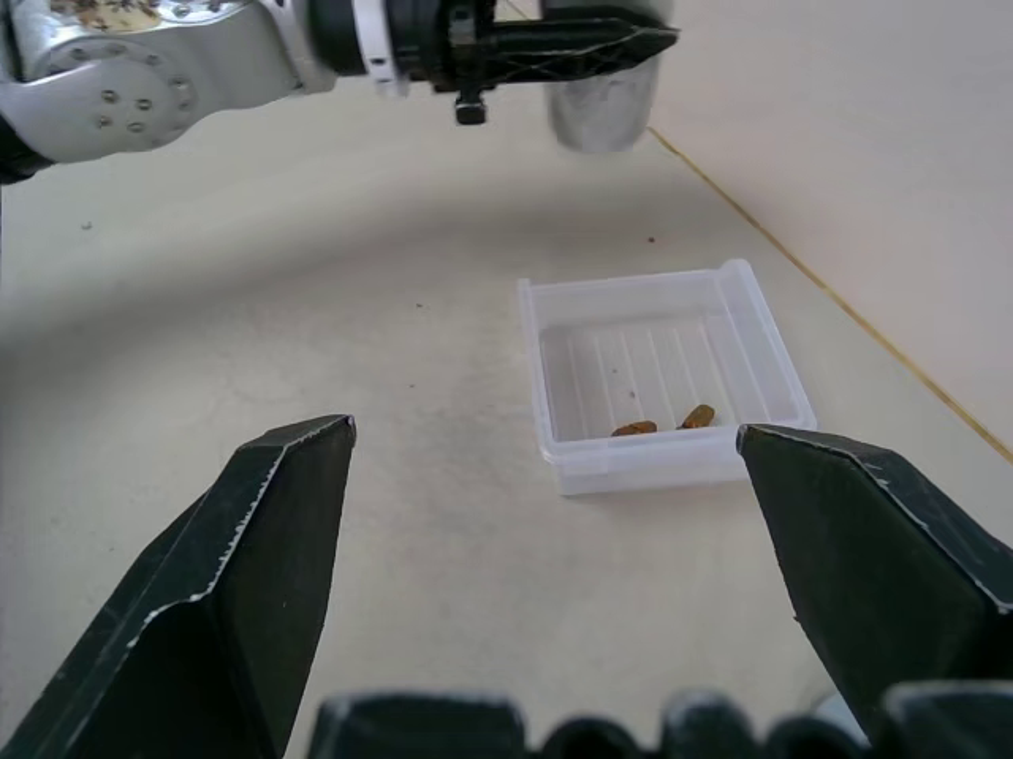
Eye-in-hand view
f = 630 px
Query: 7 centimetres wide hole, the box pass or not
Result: No
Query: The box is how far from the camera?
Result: 28.3 centimetres
